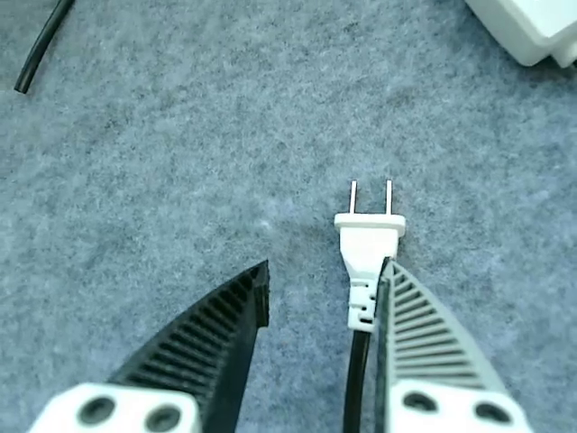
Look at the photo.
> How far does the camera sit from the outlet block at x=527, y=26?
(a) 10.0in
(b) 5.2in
b
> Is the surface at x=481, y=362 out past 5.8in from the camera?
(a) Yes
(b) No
b
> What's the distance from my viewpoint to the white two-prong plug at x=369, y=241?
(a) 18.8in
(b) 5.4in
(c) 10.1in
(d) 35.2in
b
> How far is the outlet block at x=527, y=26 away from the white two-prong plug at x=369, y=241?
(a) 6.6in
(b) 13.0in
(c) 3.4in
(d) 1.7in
c
